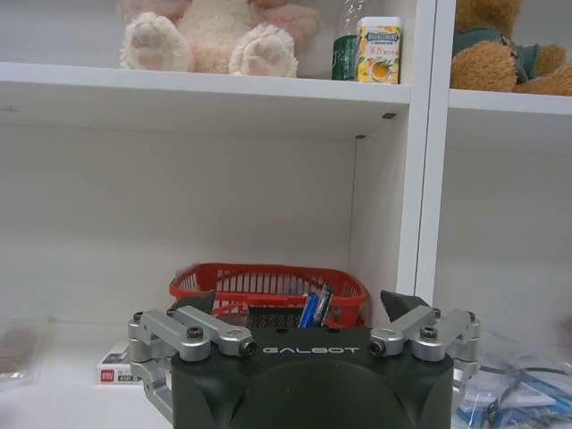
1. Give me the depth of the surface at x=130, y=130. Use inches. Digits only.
22.3
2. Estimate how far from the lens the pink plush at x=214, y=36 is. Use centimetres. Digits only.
41.6
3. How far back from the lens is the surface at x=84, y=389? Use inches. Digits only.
15.6
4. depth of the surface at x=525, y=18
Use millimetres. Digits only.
560
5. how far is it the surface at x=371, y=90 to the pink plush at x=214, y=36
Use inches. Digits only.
8.2
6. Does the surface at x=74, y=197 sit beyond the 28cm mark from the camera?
yes
